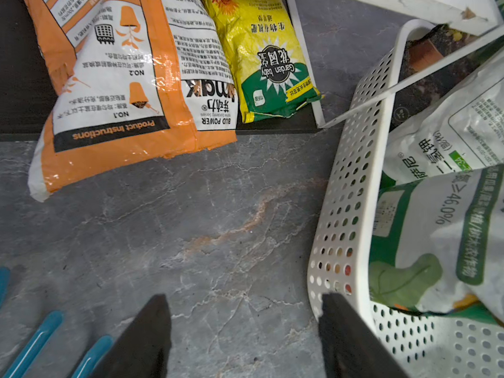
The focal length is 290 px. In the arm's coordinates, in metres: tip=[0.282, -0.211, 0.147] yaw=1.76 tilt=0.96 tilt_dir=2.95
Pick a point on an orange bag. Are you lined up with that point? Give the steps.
Orange bag: at (130, 46)
Where the gripper would land if lowered vertically: (155, 290)
Gap right in the picture ≈ -0.046 m
Gap up in the picture ≈ 0.125 m
Picture right, in the arm's axes = (cos(yaw), sin(yaw)) = (cos(1.76), sin(1.76)) = (-0.188, 0.982)
Picture up, in the arm's axes = (-sin(yaw), cos(yaw)) = (-0.982, -0.188)
Move = gap right · picture right + gap up · picture up = -0.046 · (-0.188, 0.982) + 0.125 · (-0.982, -0.188) = (-0.114, -0.069) m
New position = tip + move = (0.282, -0.211) + (-0.114, -0.069) = (0.168, -0.280) m
Distance to move = √((-0.114)² + (-0.069)²) = 0.133 m
Lined up (within 0.02 m)? 0.133 ≥ 0.02, so no
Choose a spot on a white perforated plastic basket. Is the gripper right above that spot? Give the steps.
White perforated plastic basket: at (465, 359)
Where the gripper would land if lowered vertically: (155, 290)
Gap right in the picture ≈ 0.309 m
Gap up in the picture ≈ -0.064 m
Picture right, in the arm's axes = (cos(yaw), sin(yaw)) = (cos(1.76), sin(1.76)) = (-0.188, 0.982)
Picture up, in the arm's axes = (-sin(yaw), cos(yaw)) = (-0.982, -0.188)
Move = gap right · picture right + gap up · picture up = 0.309 · (-0.188, 0.982) + (-0.064) · (-0.982, -0.188) = (0.005, 0.315) m
New position = tip + move = (0.282, -0.211) + (0.005, 0.315) = (0.287, 0.104) m
Distance to move = √(0.005² + 0.315²) = 0.315 m
Lined up (within 0.02 m)? 0.315 ≥ 0.02, so no
